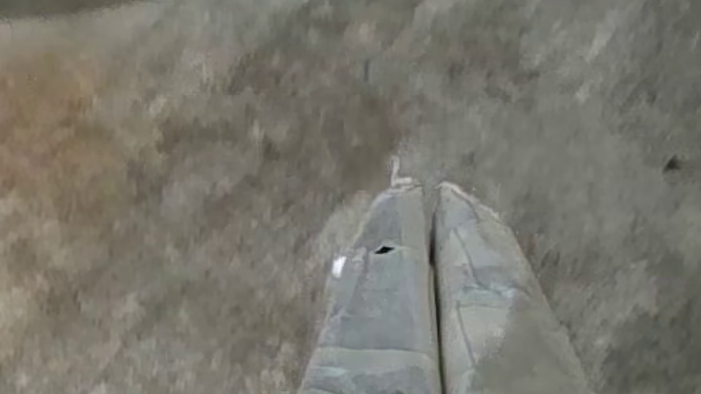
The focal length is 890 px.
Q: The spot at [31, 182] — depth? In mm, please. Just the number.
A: 665
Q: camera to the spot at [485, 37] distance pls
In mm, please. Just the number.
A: 720
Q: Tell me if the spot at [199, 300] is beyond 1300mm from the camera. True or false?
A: false
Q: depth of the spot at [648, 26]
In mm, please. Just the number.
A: 731
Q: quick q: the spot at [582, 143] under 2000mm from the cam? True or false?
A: true
